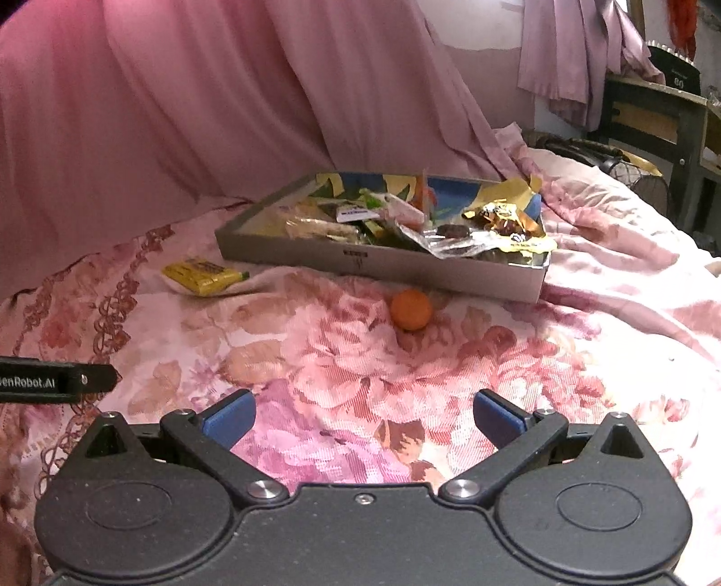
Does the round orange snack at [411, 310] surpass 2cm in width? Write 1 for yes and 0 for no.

1

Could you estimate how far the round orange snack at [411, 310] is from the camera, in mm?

270mm

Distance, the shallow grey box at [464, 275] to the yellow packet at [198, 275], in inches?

10.1in

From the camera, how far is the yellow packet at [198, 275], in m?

0.313m

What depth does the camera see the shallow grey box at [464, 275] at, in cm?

27.6cm

